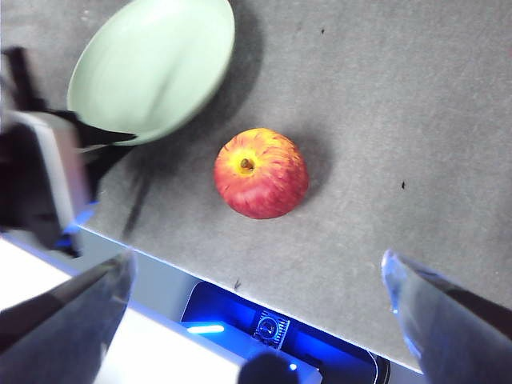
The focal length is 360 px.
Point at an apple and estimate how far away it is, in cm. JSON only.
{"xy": [261, 173], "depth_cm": 26.0}
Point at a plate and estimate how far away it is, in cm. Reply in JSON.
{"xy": [151, 69], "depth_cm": 40.7}
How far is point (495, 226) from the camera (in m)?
0.259
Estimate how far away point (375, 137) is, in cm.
30.3
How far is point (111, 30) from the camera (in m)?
0.413
